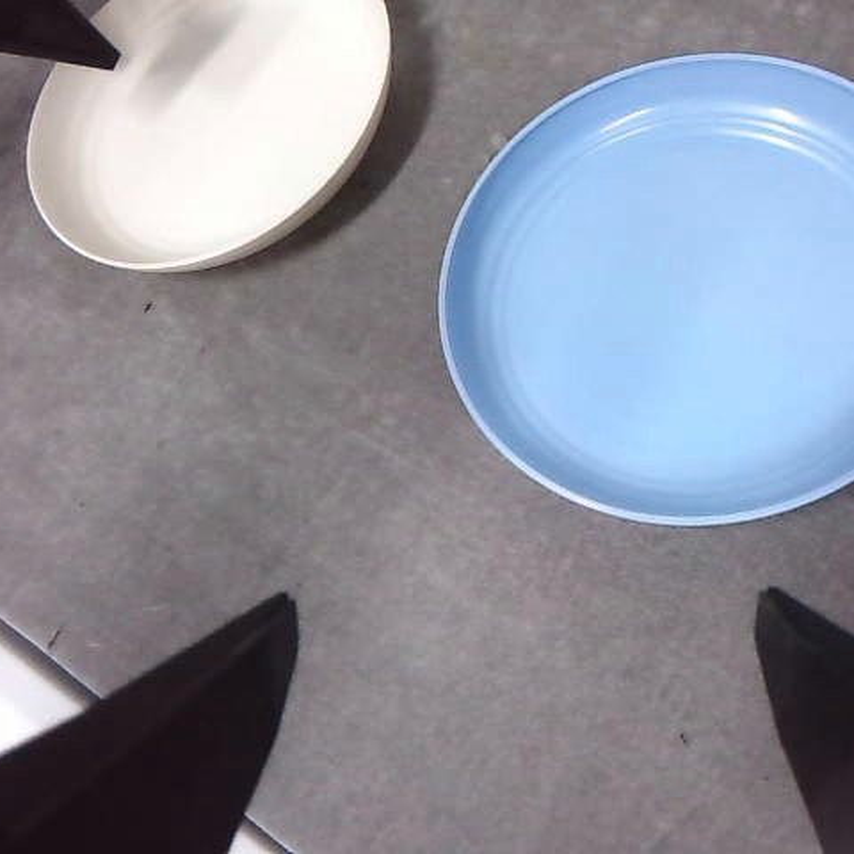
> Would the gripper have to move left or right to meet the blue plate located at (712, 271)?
right
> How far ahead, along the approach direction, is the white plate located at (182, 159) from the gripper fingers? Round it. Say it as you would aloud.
thirty-three centimetres
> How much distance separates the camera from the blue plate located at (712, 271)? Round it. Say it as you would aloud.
thirty-three centimetres
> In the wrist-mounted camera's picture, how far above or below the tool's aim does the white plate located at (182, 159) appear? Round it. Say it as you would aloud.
five centimetres up
